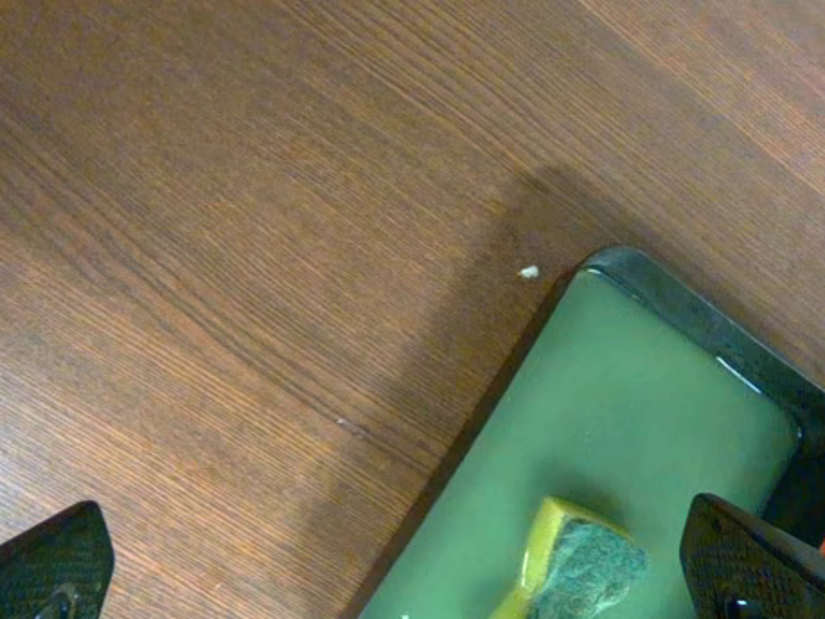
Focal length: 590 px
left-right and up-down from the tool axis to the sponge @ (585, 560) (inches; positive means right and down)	(+4, +6)
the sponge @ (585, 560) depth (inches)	11
